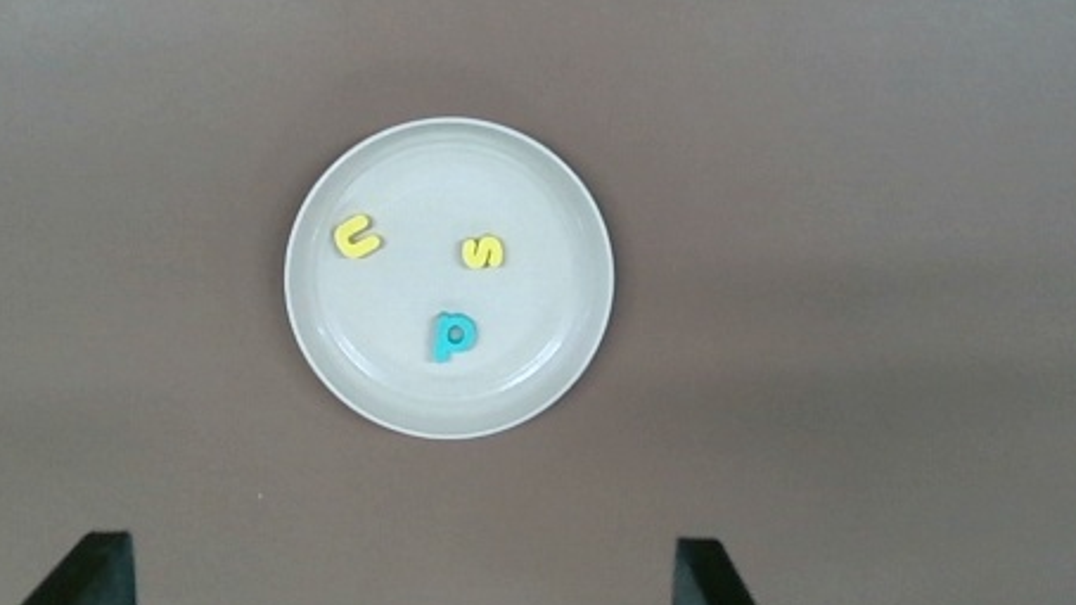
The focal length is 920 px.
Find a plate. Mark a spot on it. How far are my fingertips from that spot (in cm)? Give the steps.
Where the fingertips would meet: at (412, 558), depth ≈ 16.4 cm
Plate: at (449, 274), depth ≈ 56.9 cm
Forward = object depth − fingertip depth = 56.9 − 16.4 = 40.5 cm
Right of the fingertips ≈ -0.4 cm
Down from the fingertips ≈ -2.9 cm
Total distance = √(forward² + right² + down²) = √(40.5² + (-0.4)² + (-2.9)²) = 40.6 cm
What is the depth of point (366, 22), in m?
0.551
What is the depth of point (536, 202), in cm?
56.0
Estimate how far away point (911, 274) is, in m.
0.577
